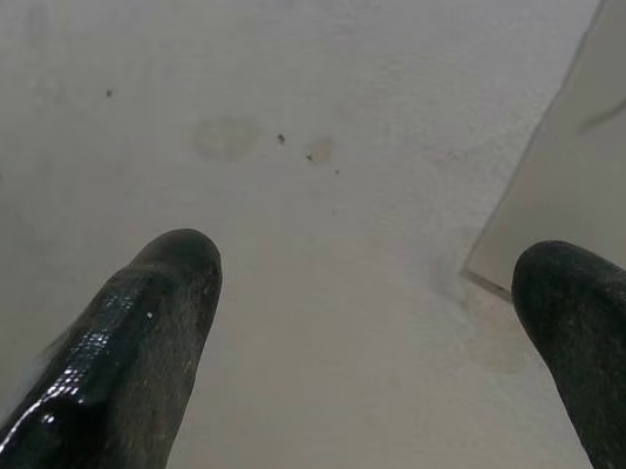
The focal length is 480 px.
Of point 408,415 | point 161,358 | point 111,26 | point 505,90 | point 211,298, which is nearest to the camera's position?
point 161,358

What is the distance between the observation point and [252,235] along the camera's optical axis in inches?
17.17

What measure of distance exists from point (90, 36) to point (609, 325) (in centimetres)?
60.6

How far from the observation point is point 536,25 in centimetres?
29.7

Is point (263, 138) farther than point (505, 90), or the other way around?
point (263, 138)

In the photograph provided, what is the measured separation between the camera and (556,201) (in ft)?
0.98

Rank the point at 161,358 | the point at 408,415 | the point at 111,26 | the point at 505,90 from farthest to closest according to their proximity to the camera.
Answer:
the point at 111,26
the point at 408,415
the point at 505,90
the point at 161,358

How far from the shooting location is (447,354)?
35.2cm

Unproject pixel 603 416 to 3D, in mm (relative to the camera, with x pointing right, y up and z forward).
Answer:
(45, -28, 73)

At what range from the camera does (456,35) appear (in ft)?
1.07

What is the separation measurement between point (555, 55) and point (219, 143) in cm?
28.9

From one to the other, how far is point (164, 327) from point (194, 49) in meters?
0.44

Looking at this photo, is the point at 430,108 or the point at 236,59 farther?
the point at 236,59

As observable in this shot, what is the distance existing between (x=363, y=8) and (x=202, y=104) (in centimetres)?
18.1

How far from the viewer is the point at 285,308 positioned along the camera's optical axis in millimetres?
424

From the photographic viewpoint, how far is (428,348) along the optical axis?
360 millimetres

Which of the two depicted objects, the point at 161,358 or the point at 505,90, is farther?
the point at 505,90

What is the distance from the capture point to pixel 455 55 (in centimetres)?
32.7

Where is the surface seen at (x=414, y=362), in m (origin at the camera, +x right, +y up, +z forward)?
(0.079, -0.099, 0.367)

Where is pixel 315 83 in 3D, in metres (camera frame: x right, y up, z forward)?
(0.003, 0.124, 0.388)

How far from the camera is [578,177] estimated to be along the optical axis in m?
0.29

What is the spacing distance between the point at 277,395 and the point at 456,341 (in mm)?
179

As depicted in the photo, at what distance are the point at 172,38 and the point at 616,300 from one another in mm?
485
